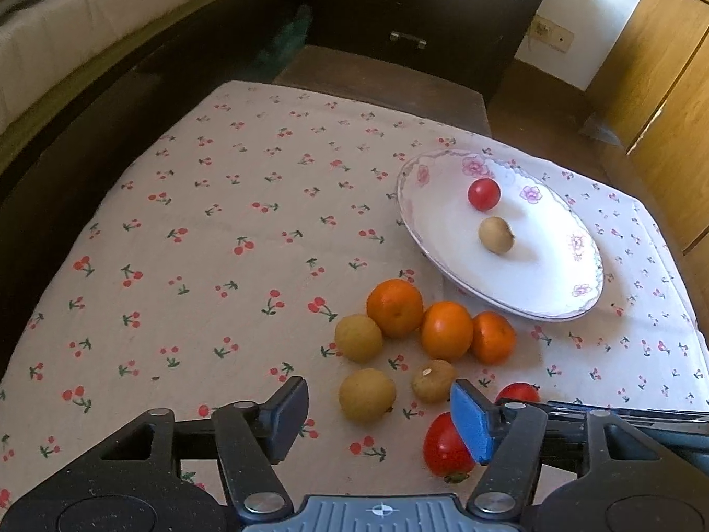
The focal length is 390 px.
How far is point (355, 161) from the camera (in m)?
0.336
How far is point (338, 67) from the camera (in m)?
0.451
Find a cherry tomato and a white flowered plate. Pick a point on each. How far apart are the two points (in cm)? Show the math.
Cherry tomato: pixel (483, 194), depth ~ 30.9 cm
White flowered plate: pixel (549, 277), depth ~ 30.0 cm
Offset in the image plane ~ 8.7 cm
Depth offset = 30.9 - 30.0 = 0.9 cm
Straight-line distance = sqrt(offset in the image plane**2 + depth offset**2) = sqrt(8.7**2 + 0.9**2) = 8.7 cm
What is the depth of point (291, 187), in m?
0.289
